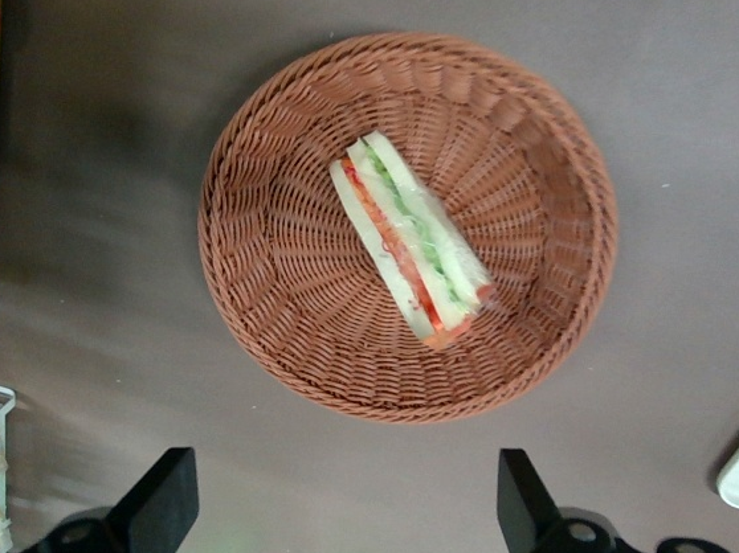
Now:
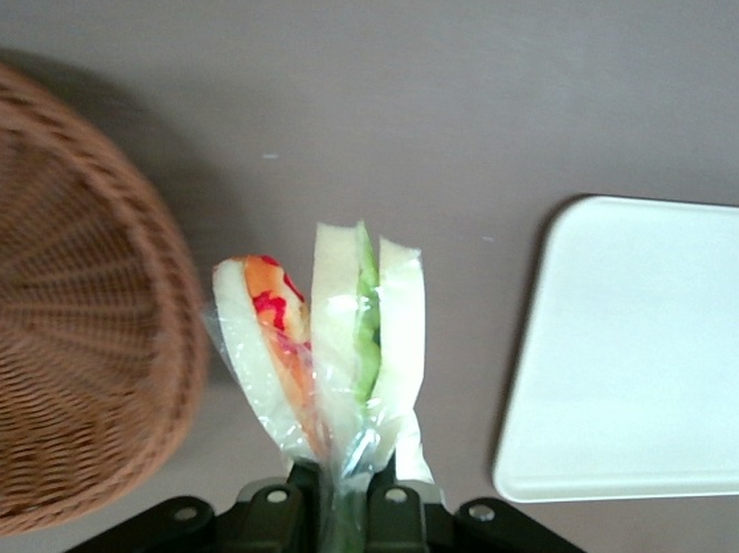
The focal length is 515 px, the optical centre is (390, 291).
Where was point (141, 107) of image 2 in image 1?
[590, 128]
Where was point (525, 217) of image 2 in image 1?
out of view
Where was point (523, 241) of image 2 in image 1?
out of view
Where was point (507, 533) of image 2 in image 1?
on the gripper
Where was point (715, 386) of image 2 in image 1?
out of view
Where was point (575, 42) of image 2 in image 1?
out of view
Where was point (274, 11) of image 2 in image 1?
[725, 75]
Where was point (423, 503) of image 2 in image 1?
on the gripper
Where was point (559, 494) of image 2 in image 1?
out of view
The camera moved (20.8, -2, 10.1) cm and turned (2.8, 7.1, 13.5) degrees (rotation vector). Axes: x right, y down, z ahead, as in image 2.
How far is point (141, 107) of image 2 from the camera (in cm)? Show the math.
In image 1: (590, 128)
Lens distortion: small
Corrected for the turn = (590, 128) rotated by (-2.8, -7.1, -13.5) degrees = (480, 128)
Parallax in x = 480 − 141 = 339 px
Pixels from centre = 480 − 390 = 90 px
Depth = (focal length × move right − pixels from centre × move ahead) / parallax = (515 × 20.8 − 90 × 10.1) / 339 = (10712 − 909) / 339 = 9803 / 339 = 28.9 cm
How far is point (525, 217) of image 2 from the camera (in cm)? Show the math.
In image 1: out of view, so can't triangulate
Depth by eye ≈ 34.8 cm
